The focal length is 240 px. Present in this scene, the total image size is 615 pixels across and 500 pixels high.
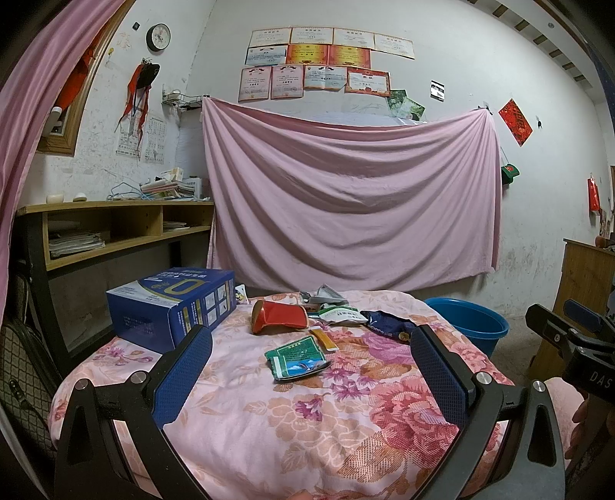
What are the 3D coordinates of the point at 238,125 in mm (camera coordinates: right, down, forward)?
(-395, -759, 1146)

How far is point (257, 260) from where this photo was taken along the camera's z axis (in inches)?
48.69

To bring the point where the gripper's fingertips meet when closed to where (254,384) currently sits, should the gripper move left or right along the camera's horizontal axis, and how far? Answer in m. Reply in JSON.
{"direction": "left", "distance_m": 0.056}

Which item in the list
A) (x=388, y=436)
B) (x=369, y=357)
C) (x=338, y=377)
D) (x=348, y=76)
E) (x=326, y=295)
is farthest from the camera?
(x=348, y=76)

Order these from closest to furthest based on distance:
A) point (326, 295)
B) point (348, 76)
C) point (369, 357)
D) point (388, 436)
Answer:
point (388, 436) → point (369, 357) → point (326, 295) → point (348, 76)

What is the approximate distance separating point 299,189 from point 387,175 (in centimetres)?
49.6

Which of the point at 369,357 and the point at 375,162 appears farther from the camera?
the point at 375,162

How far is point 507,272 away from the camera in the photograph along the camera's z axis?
130.3 centimetres

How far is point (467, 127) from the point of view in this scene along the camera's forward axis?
43.38 inches

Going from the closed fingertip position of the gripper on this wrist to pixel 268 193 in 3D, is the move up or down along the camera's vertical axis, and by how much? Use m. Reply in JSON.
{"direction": "up", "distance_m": 0.383}

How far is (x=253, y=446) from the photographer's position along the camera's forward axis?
5.41 inches

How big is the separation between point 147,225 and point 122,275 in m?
0.399

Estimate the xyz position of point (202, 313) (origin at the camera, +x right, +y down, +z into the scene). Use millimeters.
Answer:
(-148, 76, 304)

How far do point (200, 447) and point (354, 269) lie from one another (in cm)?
118.3

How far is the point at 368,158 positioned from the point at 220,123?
859mm

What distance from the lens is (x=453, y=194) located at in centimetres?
118.6

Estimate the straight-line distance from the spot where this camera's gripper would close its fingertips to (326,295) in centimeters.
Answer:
31.9

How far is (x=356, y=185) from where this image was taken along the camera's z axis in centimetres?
121.3

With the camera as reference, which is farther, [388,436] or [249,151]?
[249,151]

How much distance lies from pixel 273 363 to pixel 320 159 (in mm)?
1150

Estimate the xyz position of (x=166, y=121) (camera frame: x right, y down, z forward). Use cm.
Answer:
(-86.5, -84.3, 107.3)

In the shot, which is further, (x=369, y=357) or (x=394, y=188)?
(x=394, y=188)

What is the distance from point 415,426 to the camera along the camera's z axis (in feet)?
0.495

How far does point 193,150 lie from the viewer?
1249 mm

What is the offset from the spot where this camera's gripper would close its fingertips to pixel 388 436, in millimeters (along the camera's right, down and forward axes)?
(65, 109, 14)

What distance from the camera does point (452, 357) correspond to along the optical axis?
74 millimetres

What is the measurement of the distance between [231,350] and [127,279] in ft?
3.478
